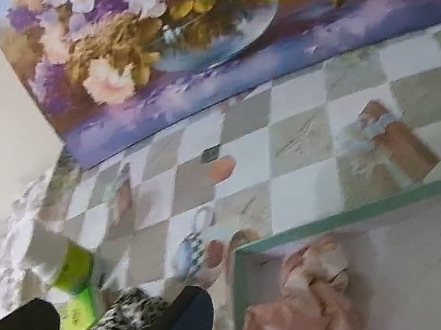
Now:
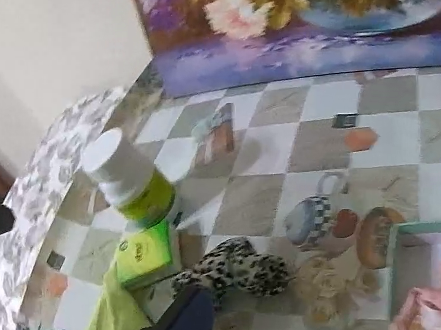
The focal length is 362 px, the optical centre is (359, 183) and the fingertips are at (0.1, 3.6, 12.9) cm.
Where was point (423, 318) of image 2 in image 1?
out of view
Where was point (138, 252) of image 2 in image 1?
[74, 318]
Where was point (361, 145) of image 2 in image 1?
[223, 175]
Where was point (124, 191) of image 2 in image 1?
[49, 270]
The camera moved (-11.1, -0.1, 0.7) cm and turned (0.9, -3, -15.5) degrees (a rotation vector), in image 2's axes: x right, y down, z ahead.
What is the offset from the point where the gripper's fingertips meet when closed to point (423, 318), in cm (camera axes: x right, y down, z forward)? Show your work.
In image 1: out of view, so can't triangulate
Depth by eye ~ 20.3 cm
Right of the camera ~ 3.8 cm
Down from the camera ~ 8.1 cm
From the fingertips = (right, down, depth) - fingertips = (3.8, 8.1, 20.3) - (0.1, 3.6, 12.9) = (3.7, 4.5, 7.4) cm
Between the fingers? no
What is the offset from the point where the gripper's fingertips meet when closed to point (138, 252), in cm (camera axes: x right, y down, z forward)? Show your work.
In image 1: (74, 318)
Lens distortion: too large to triangulate
Depth by eye ~ 27.7 cm
Right of the camera ~ -19.9 cm
Down from the camera ~ 6.2 cm
From the fingertips = (right, down, depth) - fingertips = (-19.9, 6.2, 27.7) - (0.1, 3.6, 12.9) = (-20.0, 2.6, 14.8) cm
Between the fingers? no
